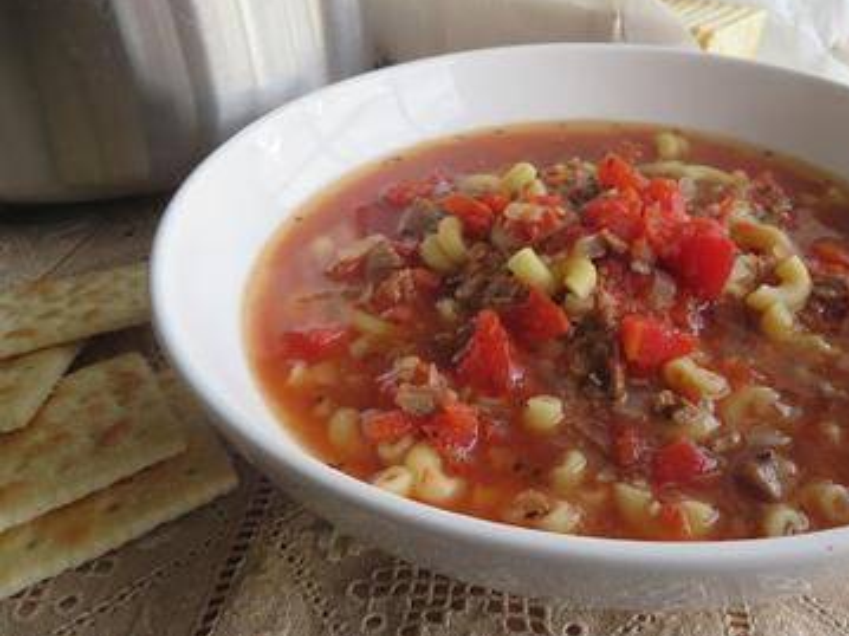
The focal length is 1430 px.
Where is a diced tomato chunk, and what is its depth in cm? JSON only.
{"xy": [490, 358], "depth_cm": 28.7}
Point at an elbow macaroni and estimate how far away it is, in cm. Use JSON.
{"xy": [689, 171], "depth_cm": 34.8}
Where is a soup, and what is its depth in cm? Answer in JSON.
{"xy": [616, 336], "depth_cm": 28.9}
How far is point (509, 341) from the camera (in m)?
0.294
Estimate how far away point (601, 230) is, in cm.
31.0
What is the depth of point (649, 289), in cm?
30.3
